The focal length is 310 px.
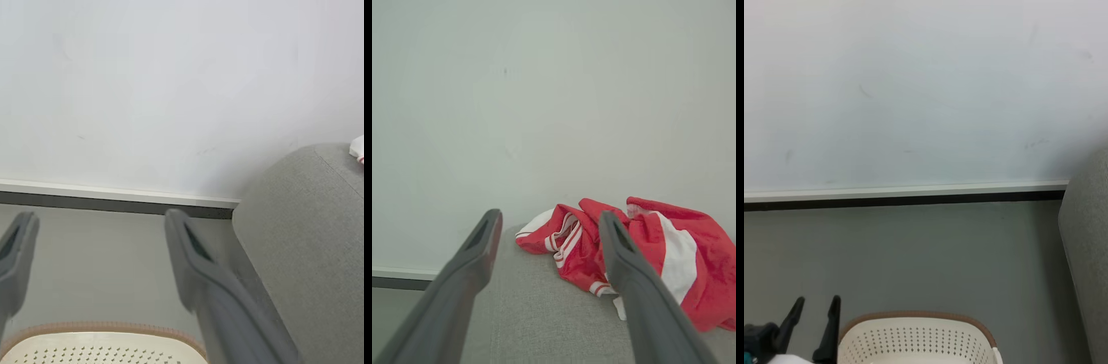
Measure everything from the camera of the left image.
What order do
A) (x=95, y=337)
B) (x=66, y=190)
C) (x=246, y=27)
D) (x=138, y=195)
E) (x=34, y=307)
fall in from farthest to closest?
(x=138, y=195) → (x=66, y=190) → (x=246, y=27) → (x=34, y=307) → (x=95, y=337)

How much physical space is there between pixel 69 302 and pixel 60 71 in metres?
0.42

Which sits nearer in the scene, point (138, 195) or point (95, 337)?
point (95, 337)

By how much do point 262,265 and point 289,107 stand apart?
1.098 feet

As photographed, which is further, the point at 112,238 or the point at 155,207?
the point at 155,207

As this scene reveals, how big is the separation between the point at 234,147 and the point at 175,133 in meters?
0.15

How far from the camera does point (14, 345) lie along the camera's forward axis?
1.021ft

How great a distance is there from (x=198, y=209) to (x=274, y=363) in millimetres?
793

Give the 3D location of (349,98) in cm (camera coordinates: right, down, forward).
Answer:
(34.1, -17.4, 77.6)

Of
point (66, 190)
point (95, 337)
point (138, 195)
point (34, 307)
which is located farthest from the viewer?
point (138, 195)

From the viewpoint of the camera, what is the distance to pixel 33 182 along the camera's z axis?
63.9cm

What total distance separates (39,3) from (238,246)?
23.77 inches

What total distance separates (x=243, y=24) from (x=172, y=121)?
0.672 feet

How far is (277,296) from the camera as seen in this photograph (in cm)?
59.7

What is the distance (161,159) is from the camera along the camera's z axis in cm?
71.8

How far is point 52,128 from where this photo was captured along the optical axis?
57.7 centimetres

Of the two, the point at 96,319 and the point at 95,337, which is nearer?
the point at 95,337

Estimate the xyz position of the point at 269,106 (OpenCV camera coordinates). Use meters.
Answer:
(0.172, -0.154, 0.720)

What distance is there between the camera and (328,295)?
0.52 meters

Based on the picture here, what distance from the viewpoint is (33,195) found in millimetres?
658

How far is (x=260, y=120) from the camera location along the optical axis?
0.73m

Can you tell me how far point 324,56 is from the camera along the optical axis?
0.68 m

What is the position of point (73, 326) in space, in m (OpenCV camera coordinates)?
(-0.134, 0.185, 0.371)
